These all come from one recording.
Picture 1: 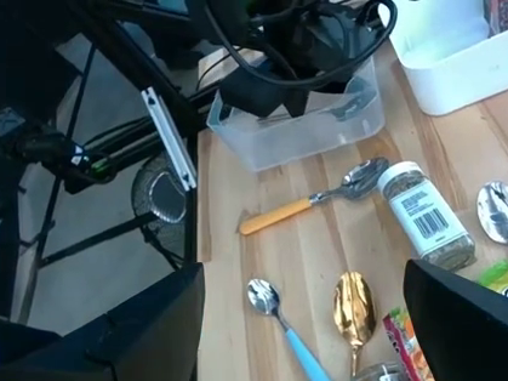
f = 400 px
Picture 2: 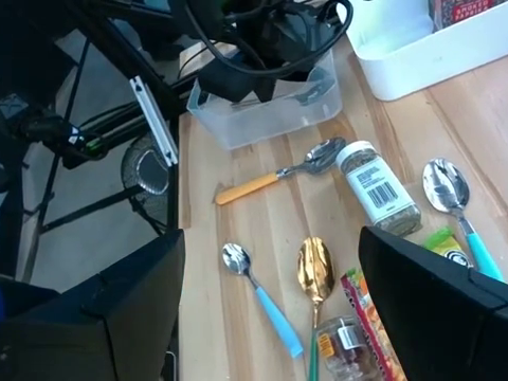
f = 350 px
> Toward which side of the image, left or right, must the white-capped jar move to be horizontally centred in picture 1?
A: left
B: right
A
